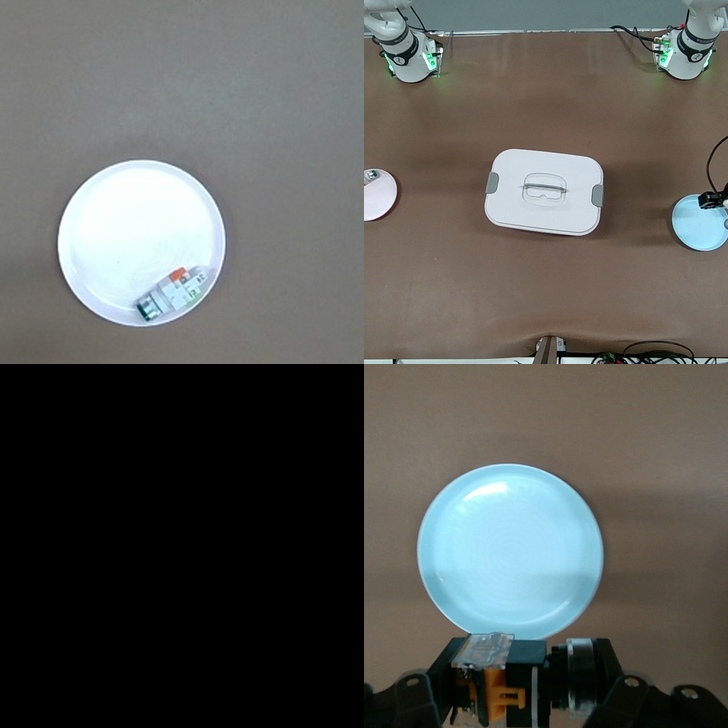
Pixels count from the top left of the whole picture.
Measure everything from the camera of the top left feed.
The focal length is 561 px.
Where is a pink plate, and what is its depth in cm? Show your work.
Location: (120, 230)
Edge pixels: (58, 244), (224, 244)
Span in the image = 224 - 58 = 166 px
True span: about 18.5 cm
Distance = focal length * true span / span in the image = 561 * 18.5 / 166 = 62.5 cm
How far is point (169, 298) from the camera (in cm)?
61.9
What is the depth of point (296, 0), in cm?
59.6
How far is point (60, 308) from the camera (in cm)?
64.7
